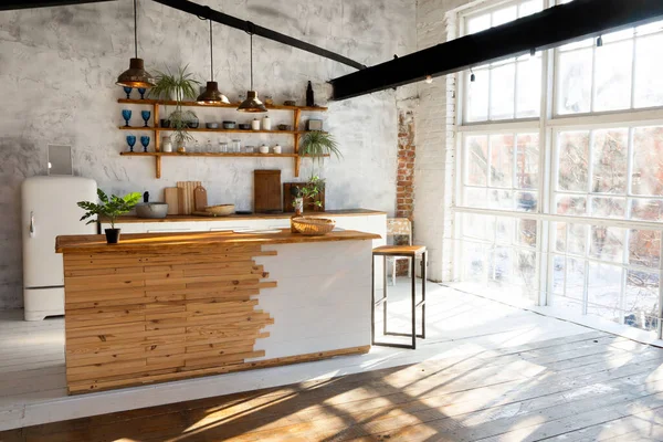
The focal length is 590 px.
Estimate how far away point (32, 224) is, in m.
5.97
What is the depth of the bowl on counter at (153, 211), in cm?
661.3
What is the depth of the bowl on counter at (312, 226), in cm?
479.3
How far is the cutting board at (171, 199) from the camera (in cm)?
717.2
